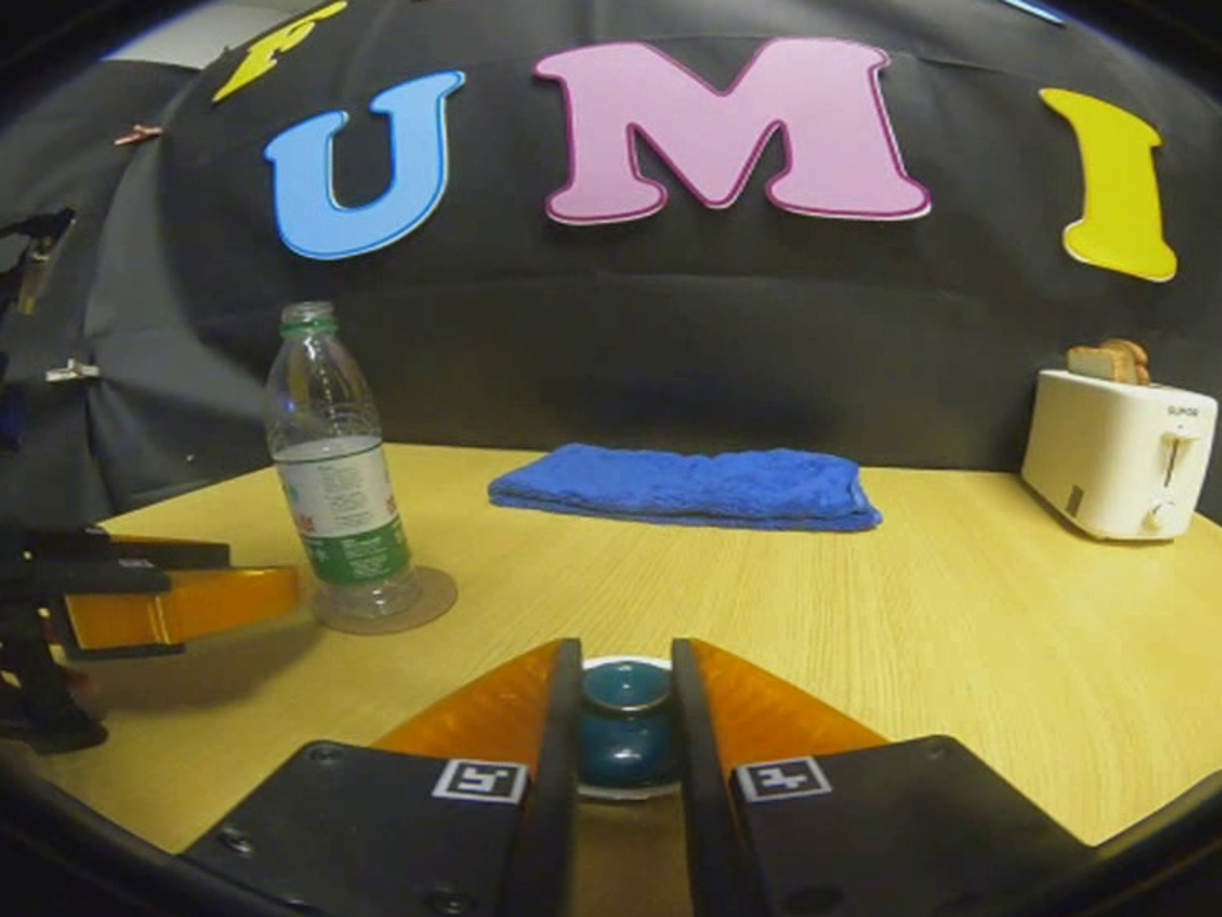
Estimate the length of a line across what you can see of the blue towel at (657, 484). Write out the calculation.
True size ≈ 35.2 cm
Edge pixels: (497, 478), (863, 492)
Size in pixels = √((863 - 497)² + (492 - 478)²) = 366 px
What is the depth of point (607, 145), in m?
0.465
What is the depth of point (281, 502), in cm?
51.1
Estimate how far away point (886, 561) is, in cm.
34.7
